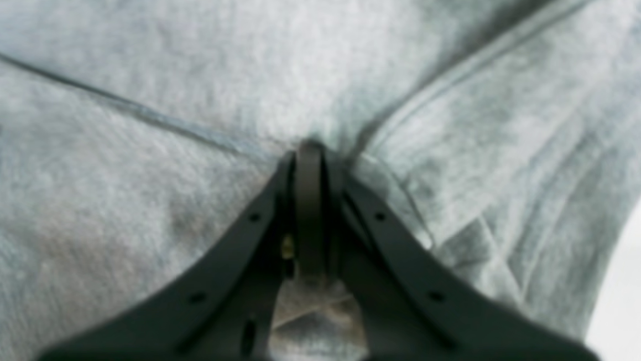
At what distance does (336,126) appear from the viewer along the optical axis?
117mm

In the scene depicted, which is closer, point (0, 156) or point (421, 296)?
point (421, 296)

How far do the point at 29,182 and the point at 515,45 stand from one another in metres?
0.20

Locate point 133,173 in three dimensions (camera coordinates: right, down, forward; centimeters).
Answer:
(-7.8, -0.3, 12.6)

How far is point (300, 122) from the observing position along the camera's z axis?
0.395 feet

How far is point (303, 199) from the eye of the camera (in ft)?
0.30

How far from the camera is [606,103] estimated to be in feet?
0.32

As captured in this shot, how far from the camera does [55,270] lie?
0.432 ft

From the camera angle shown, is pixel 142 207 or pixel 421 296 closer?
pixel 421 296

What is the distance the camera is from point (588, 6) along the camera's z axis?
0.324 ft

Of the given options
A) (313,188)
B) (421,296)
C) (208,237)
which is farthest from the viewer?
(208,237)

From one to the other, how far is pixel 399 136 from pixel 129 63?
113 mm

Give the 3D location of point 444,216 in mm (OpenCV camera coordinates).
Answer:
(42, 12, 104)

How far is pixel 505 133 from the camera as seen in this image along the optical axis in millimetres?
101

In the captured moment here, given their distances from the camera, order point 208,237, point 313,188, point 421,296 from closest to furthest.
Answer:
1. point 421,296
2. point 313,188
3. point 208,237

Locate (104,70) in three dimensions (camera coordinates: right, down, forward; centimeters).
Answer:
(-9.1, -4.6, 12.7)

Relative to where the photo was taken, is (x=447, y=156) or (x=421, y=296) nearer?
(x=421, y=296)

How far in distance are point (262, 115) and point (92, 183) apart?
79mm

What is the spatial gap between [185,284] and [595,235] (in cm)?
12.6

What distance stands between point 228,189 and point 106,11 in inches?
3.40

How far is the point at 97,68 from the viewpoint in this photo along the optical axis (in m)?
0.13

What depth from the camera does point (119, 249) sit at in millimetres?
128
